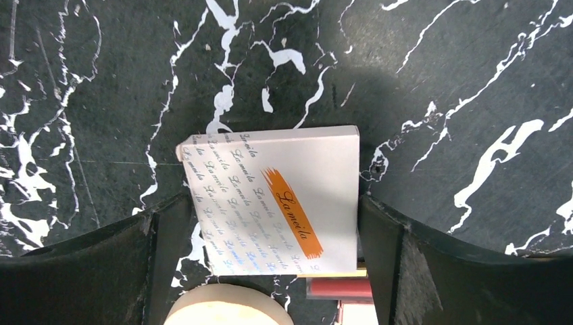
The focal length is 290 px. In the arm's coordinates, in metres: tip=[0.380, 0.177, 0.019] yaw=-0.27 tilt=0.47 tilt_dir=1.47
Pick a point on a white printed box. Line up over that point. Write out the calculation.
White printed box: pixel (273, 179)
Going straight down, the gripper lands at: (271, 200)
Offset right in the picture ≈ 0.002 m
Offset up in the picture ≈ 0.017 m
Picture right, in the arm's axes = (cos(yaw), sin(yaw)) = (cos(-0.27), sin(-0.27)) = (0.964, -0.267)
Picture up, in the arm's axes = (-sin(yaw), cos(yaw)) = (0.267, 0.964)
Move = offset right × picture right + offset up × picture up = 0.002 × (0.964, -0.267) + 0.017 × (0.267, 0.964) = (0.006, 0.016) m
Target = tip + move = (0.380, 0.177) + (0.006, 0.016) = (0.386, 0.193) m
Distance to move = √(0.006² + 0.016²) = 0.017 m
Lined up to begin with (within 0.02 m)? 0.017 < 0.02, so yes
